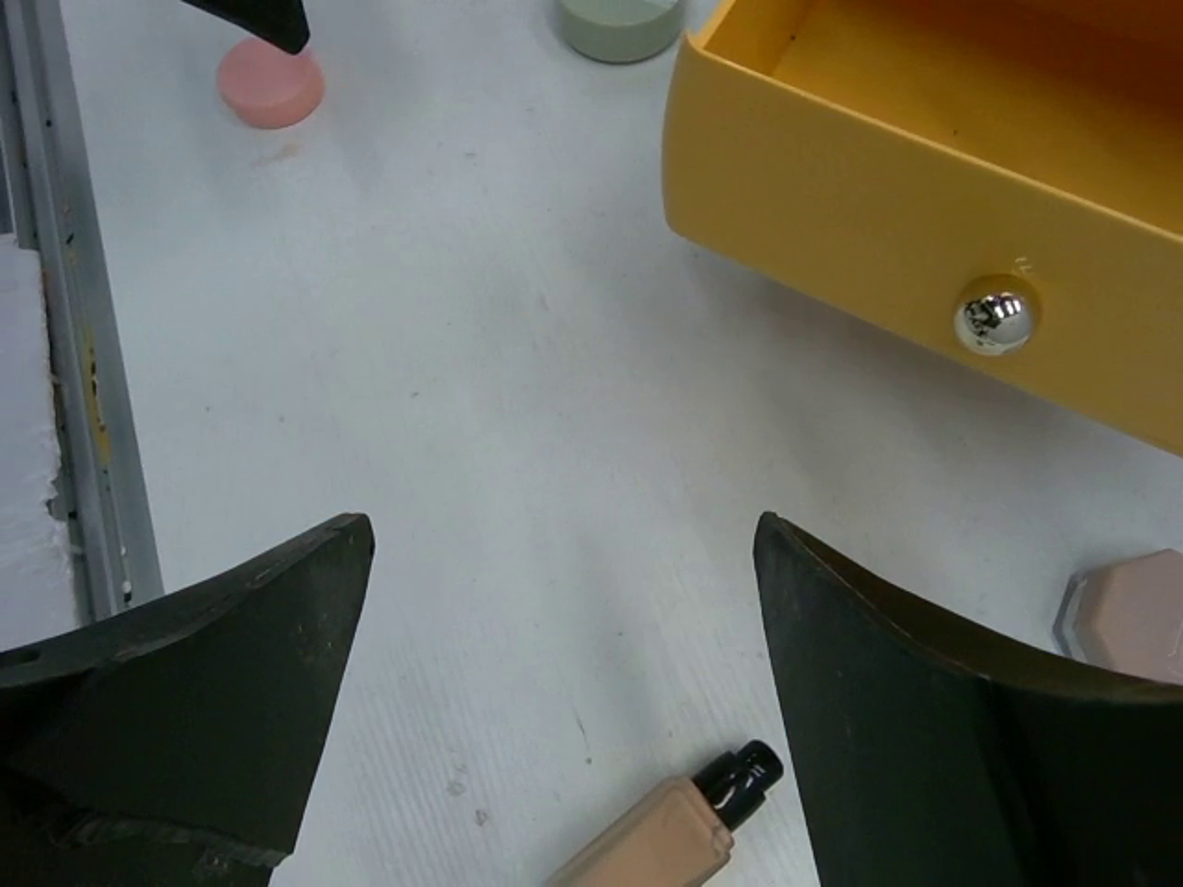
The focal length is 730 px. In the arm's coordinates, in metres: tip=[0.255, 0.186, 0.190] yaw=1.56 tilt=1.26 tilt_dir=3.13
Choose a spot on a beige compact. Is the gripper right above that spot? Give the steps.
Beige compact: at (1128, 619)
Where the gripper would land: (580, 642)
Error right in the image ≈ 0.215 m
Error up in the image ≈ 0.004 m
Image right, in the arm's axes = (cos(yaw), sin(yaw)) = (cos(1.56), sin(1.56)) = (0.011, 1.000)
Image up, in the arm's axes = (-sin(yaw), cos(yaw)) = (-1.000, 0.011)
Move = error right · image right + error up · image up = 0.215 · (0.011, 1.000) + 0.004 · (-1.000, 0.011) = (-0.002, 0.215) m
Target = tip + move = (0.255, 0.186) + (-0.002, 0.215) = (0.253, 0.401) m
Distance to move = √((-0.002)² + 0.215²) = 0.215 m
Lined up (within 0.02 m)? 0.215 ≥ 0.02, so no
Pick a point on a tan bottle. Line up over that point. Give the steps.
Tan bottle: at (675, 841)
Where the gripper would land: (580, 642)
Error right in the image ≈ 0.036 m
Error up in the image ≈ -0.074 m
Image right, in the arm's axes = (cos(yaw), sin(yaw)) = (cos(1.56), sin(1.56)) = (0.011, 1.000)
Image up, in the arm's axes = (-sin(yaw), cos(yaw)) = (-1.000, 0.011)
Move = error right · image right + error up · image up = 0.036 · (0.011, 1.000) + (-0.074) · (-1.000, 0.011) = (0.074, 0.035) m
Target = tip + move = (0.255, 0.186) + (0.074, 0.035) = (0.329, 0.221) m
Distance to move = √(0.074² + 0.035²) = 0.082 m
Lined up before the move (within 0.02 m)? 0.082 ≥ 0.02, so no
